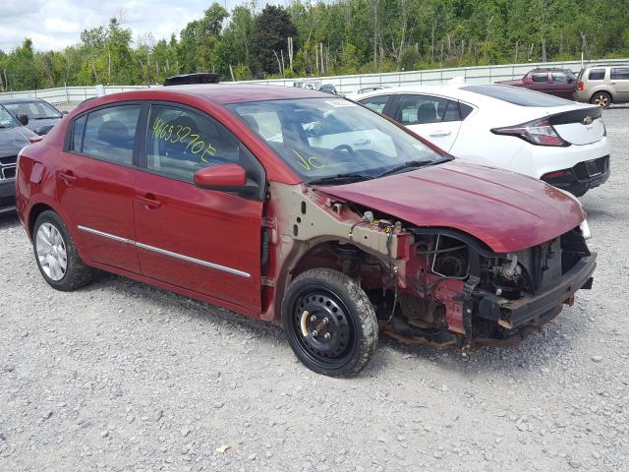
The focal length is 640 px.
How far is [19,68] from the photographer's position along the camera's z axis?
185ft

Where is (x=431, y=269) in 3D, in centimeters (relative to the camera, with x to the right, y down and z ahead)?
(65, 19, 354)

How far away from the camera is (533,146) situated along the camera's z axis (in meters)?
6.48

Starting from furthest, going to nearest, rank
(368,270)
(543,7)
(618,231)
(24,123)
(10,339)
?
(543,7), (24,123), (618,231), (10,339), (368,270)

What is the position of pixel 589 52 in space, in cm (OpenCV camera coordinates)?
(1607, -1072, 3716)

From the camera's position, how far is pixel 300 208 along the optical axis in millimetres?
3656

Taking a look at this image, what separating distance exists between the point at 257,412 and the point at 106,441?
2.57ft

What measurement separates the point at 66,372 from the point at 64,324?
0.85 meters

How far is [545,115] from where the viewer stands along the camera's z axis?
6.57 m

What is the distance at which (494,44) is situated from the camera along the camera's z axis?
138 feet

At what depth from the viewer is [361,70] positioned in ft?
149

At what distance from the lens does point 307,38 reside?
53719 mm

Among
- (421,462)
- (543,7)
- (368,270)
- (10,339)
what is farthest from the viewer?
(543,7)

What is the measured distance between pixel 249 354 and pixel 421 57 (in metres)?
45.0

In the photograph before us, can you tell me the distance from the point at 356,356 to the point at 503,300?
871 millimetres

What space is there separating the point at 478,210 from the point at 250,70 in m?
53.3

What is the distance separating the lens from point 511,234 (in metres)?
3.28

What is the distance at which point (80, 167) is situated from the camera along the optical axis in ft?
16.1

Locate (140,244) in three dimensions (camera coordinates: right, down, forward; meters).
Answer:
(-1.24, 0.06, 4.51)

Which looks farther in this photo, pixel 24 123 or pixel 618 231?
pixel 24 123

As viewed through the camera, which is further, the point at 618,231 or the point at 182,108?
the point at 618,231

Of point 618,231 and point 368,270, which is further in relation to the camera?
point 618,231

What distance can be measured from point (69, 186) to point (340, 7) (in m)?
52.4
